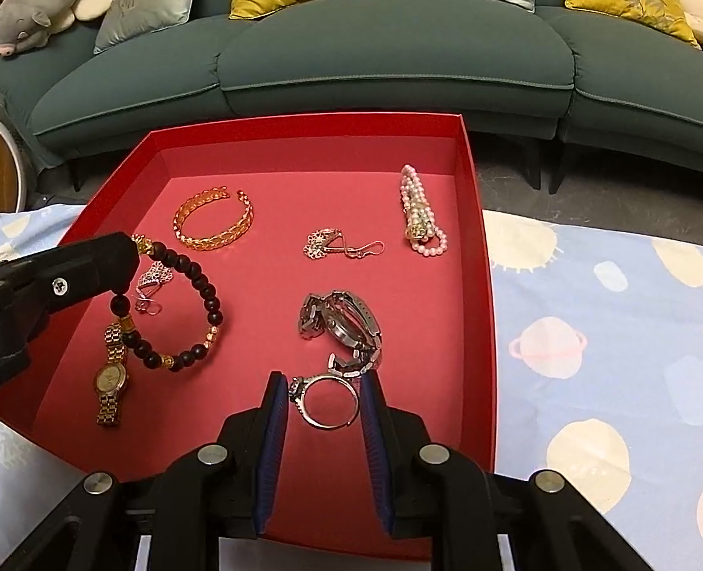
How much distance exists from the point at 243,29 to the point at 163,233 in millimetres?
747

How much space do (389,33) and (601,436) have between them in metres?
0.691

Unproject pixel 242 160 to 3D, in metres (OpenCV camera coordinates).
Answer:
(-0.081, -0.095, 0.272)

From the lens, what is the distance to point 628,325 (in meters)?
0.169

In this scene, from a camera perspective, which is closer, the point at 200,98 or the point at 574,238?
the point at 574,238

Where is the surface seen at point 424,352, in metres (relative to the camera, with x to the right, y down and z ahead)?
(0.034, 0.031, 0.176)

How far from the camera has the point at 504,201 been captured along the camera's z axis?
31.59 inches

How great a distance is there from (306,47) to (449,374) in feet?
2.190

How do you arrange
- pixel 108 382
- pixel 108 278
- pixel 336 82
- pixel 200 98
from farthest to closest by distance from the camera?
pixel 200 98
pixel 336 82
pixel 108 382
pixel 108 278

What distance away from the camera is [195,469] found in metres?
0.070

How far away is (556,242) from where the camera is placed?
0.687 ft

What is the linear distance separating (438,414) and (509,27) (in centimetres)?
73.2

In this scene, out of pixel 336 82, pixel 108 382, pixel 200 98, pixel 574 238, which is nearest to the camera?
pixel 108 382

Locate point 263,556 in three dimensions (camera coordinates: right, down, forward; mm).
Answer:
(-33, 108, 122)

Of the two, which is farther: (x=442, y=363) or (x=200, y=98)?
(x=200, y=98)

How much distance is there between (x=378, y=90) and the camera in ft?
2.054

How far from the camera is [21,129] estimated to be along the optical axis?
0.781m

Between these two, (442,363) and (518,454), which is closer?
(518,454)

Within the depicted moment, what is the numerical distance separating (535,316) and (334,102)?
611mm

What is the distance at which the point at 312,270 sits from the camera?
0.707 feet

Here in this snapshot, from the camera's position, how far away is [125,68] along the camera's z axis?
2.318 ft

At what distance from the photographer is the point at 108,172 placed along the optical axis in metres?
1.097

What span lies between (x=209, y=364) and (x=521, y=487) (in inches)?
6.15
